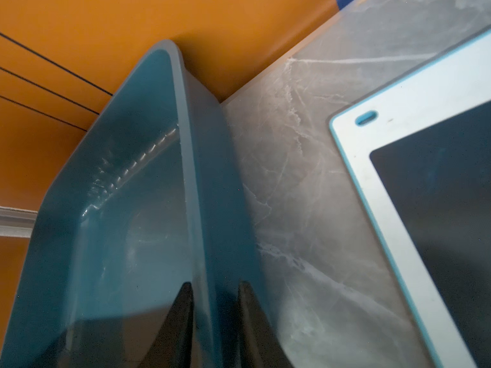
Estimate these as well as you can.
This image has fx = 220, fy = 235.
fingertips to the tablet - 101 mm right, 54 mm up, 35 mm forward.
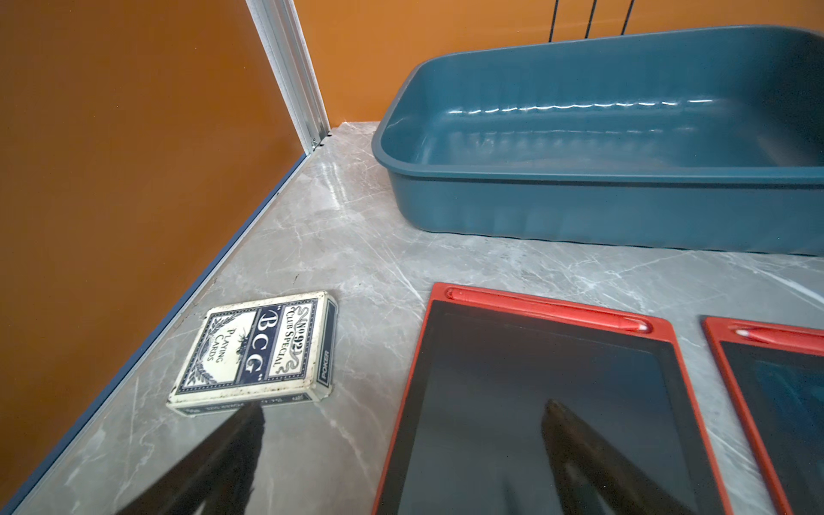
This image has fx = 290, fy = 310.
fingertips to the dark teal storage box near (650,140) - 251 mm right, 52 mm up, 245 mm forward.
